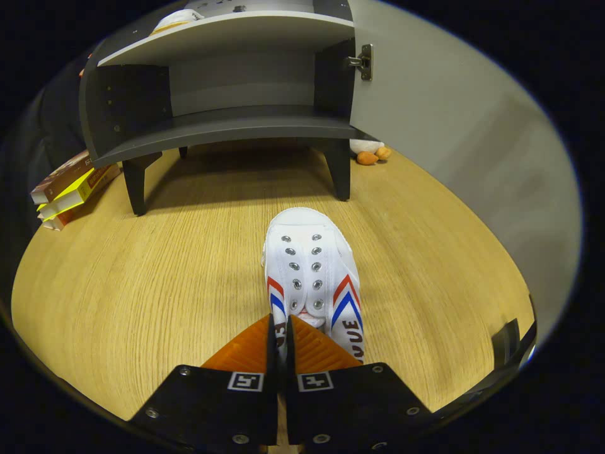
Prompt: Check which of point (421,114) and point (232,383) is farther from the camera.
Response: Between point (421,114) and point (232,383), the greater distance from the camera belongs to point (421,114).

Prompt: Of point (386,228) and point (309,279), which is a longer way from the camera?
Response: Between point (386,228) and point (309,279), the more distant from the lens is point (386,228).

Prompt: Please report the distance between the lens and point (414,319).
Response: The estimated depth of point (414,319) from the camera is 0.179 m.

